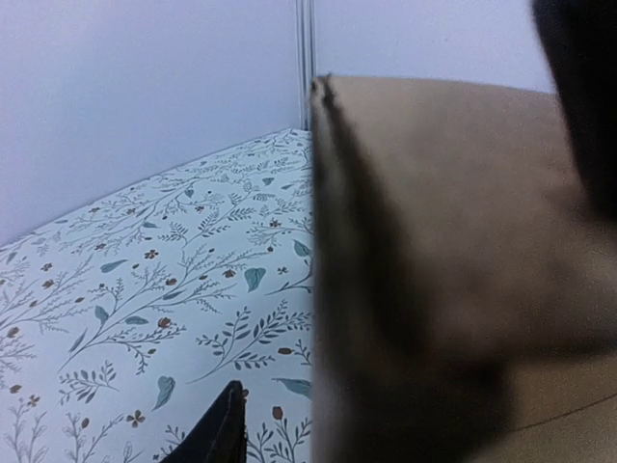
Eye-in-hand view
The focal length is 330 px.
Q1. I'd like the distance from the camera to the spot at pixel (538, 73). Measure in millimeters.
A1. 434 millimeters

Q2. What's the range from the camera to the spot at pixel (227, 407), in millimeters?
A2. 75 millimeters

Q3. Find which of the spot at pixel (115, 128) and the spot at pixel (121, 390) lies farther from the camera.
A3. the spot at pixel (115, 128)

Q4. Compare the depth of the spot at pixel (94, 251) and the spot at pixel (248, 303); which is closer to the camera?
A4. the spot at pixel (248, 303)

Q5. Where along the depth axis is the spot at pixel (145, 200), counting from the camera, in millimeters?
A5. 448 millimeters

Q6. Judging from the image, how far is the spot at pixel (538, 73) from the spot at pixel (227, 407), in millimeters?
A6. 641 millimeters

